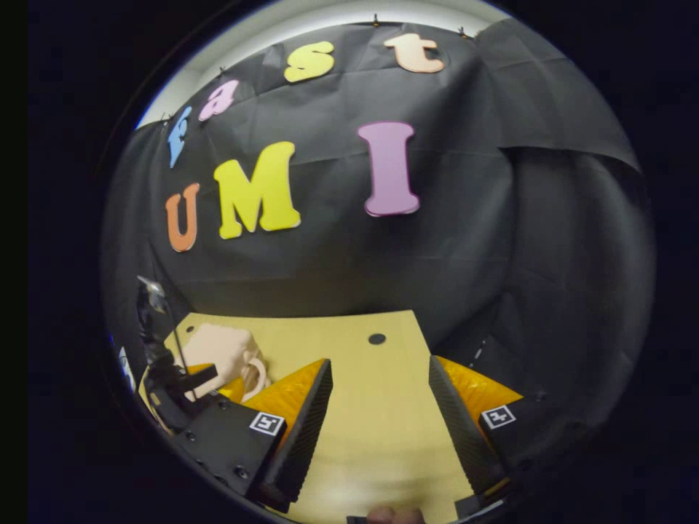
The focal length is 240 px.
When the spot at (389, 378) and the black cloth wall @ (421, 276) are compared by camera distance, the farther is the black cloth wall @ (421, 276).
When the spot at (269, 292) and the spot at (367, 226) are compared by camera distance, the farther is the spot at (269, 292).
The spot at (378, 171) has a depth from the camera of 0.673 m.
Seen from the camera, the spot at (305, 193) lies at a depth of 0.723 m.
